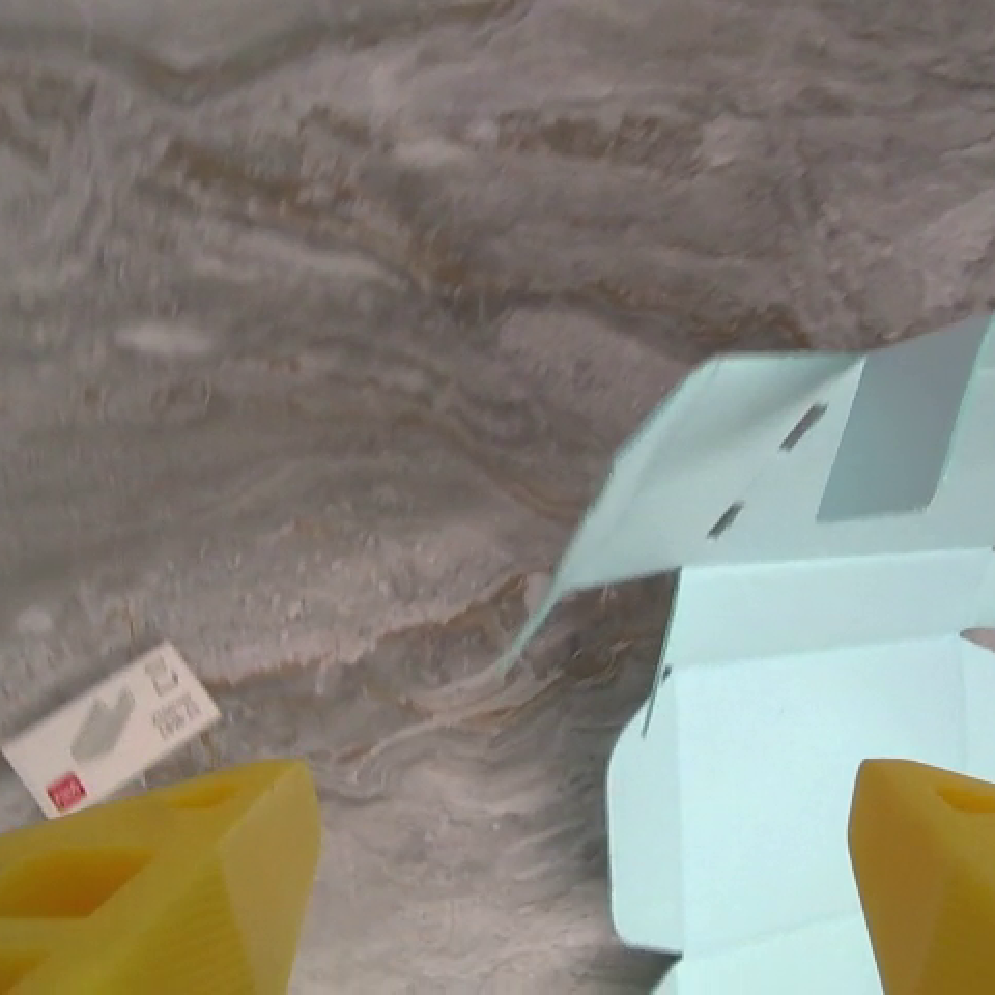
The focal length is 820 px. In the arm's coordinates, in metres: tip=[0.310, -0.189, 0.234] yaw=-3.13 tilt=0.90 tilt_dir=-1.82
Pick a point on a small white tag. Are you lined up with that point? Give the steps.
Small white tag: pixel (117, 730)
Spot straight below the gripper: (396, 836)
Gap right in the picture ≈ -0.091 m
Gap up in the picture ≈ 0.029 m
Picture right, in the arm's axes = (cos(yaw), sin(yaw)) = (cos(-3.13), sin(-3.13)) = (-1.000, -0.012)
Picture up, in the arm's axes = (-sin(yaw), cos(yaw)) = (0.012, -1.000)
Move = gap right * picture right + gap up * picture up = -0.091 * (-1.000, -0.012) + 0.029 * (0.012, -1.000) = (0.091, -0.028) m
Goal = tip + move = (0.310, -0.189) + (0.091, -0.028) = (0.401, -0.217) m
Distance to move = sqrt(0.091^2 + (-0.028)^2) = 0.095 m
Lined up (within 0.02 m)? 0.095 >= 0.02, so no
